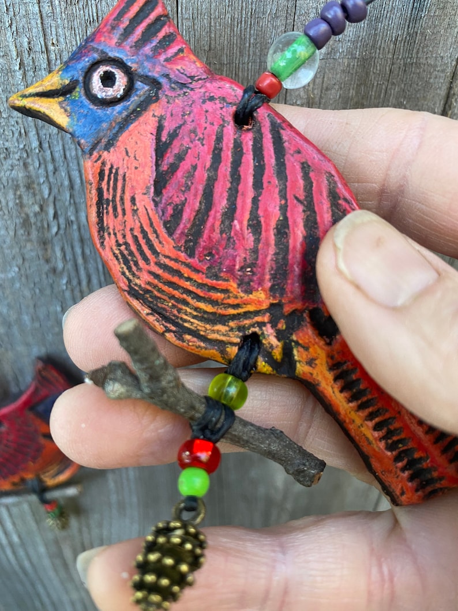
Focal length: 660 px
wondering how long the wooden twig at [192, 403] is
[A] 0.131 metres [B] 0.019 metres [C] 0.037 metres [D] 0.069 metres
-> C
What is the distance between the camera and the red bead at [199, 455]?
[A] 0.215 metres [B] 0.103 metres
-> B
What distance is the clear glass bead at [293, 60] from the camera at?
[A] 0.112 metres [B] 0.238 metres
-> A
